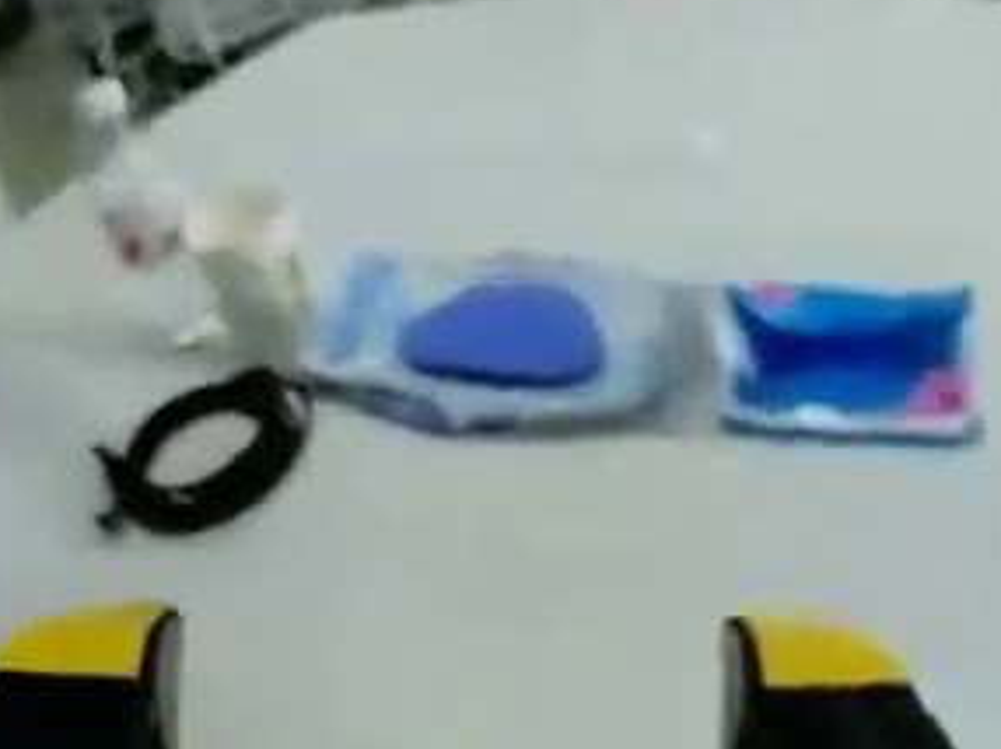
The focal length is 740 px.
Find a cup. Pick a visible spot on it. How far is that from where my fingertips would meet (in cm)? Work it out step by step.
Where the fingertips would meet: at (499, 596), depth ≈ 12.8 cm
Cup: at (236, 229), depth ≈ 44.1 cm
Ahead = object depth - fingertip depth = 44.1 - 12.8 = 31.3 cm
Right of the fingertips ≈ -13.4 cm
Down from the fingertips ≈ -9.5 cm
Total distance = √(ahead² + right² + down²) = √(31.3² + (-13.4)² + (-9.5)²) = 35.3 cm
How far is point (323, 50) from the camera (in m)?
1.041
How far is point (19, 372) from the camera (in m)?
0.494
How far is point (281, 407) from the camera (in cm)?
38.9
